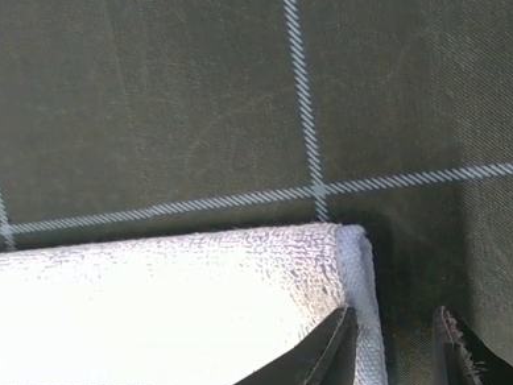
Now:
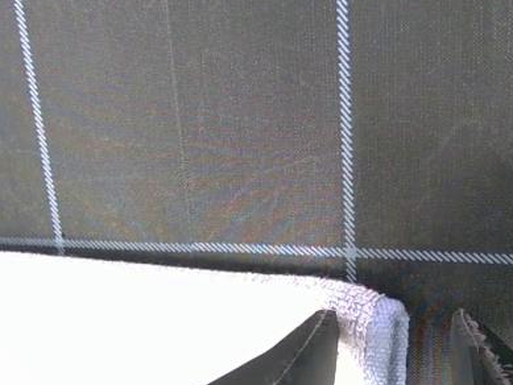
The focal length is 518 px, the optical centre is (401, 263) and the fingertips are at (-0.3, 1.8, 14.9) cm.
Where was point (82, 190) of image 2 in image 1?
[24, 168]
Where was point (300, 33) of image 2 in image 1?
out of view
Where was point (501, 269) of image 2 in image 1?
[476, 183]
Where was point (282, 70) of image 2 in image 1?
[224, 6]
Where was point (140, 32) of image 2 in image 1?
out of view
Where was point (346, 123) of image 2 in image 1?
[297, 53]
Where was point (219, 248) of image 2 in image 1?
[180, 208]
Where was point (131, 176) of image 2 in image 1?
[76, 144]
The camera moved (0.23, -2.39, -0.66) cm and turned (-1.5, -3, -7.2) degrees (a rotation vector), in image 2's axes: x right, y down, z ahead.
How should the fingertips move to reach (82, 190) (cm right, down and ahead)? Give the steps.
Same point in image 1: (24, 168)
Lens distortion: small
Without the rotation = (24, 168) rotated by (1.5, 3, 7.2) degrees = (77, 114)
Shift in y = 114 - 190 = -76 px
Pixels from centre = 114 - 263 = -149 px
Depth = (focal length · move down - pixels from centre · move ahead) / shift = (518 · (-2.39) - (-149) · (-0.66)) / (-76) = (-1238.02 - 98.34) / (-76) = -1336.36 / (-76) = 17.6 cm
Right of the camera ≈ -11.0 cm
Down from the camera ≈ -2.5 cm
Offset = (right, down, depth) - fingertips = (-11.0, -2.5, 17.6) - (-0.3, 1.8, 14.9) = (-10.7, -4.3, 2.7) cm
Between the fingers? no
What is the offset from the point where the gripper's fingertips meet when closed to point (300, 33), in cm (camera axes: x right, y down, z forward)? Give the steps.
Same point in image 1: out of view, so can't triangulate
Depth by eye ≈ 14.4 cm
Right of the camera = (x - centre x) · depth / focal length = (300 - 401) · 14.4 / 518 = -2.8 cm
Down from the camera = (y - centre y) · depth / focal length = (33 - 263) · 14.4 / 518 = -6.4 cm
Offset = (right, down, depth) - fingertips = (-2.8, -6.4, 14.4) - (-0.3, 1.8, 14.9) = (-2.5, -8.2, -0.5) cm
Between the fingers? no
